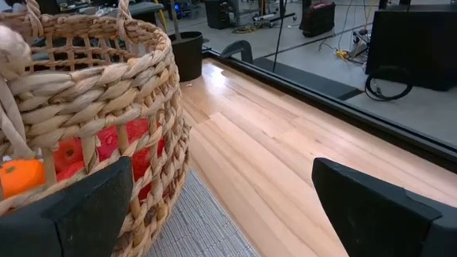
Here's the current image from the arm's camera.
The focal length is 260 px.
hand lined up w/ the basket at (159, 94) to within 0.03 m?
no
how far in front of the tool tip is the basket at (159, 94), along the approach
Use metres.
0.070
